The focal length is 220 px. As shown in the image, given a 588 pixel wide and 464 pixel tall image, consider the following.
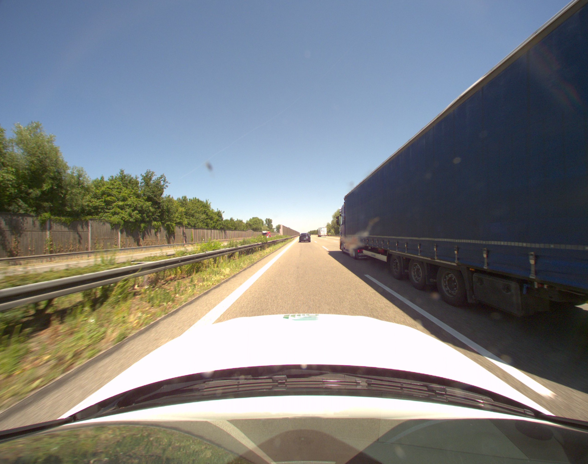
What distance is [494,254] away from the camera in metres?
3.45

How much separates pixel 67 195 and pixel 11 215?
5.53m

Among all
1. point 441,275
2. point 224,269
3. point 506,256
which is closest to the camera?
point 506,256

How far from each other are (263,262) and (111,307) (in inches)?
292

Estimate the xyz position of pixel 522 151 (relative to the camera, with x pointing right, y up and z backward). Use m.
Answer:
(3.00, 1.05, -2.94)

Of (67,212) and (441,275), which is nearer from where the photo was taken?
(441,275)

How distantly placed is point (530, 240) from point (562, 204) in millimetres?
562

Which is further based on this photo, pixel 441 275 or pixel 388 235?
pixel 388 235

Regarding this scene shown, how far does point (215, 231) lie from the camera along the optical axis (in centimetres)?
5882

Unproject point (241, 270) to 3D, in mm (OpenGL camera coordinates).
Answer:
(-2430, -1667, -9406)

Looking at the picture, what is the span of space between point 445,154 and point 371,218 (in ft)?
16.1

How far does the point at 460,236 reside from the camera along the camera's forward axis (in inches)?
163

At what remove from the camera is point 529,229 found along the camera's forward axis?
2875 mm

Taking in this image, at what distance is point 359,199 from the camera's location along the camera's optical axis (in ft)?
37.1

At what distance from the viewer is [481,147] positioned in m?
3.62

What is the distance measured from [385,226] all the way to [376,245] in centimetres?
127

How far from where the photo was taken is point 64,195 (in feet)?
76.3

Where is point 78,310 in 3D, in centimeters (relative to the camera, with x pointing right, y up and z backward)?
(-439, -158, -439)

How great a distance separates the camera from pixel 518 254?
3.05 meters

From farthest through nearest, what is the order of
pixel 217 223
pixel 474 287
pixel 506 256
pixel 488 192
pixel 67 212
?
pixel 217 223, pixel 67 212, pixel 474 287, pixel 488 192, pixel 506 256

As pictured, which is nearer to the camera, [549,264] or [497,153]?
[549,264]

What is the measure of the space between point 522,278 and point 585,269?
74 centimetres

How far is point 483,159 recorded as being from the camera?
3594 mm
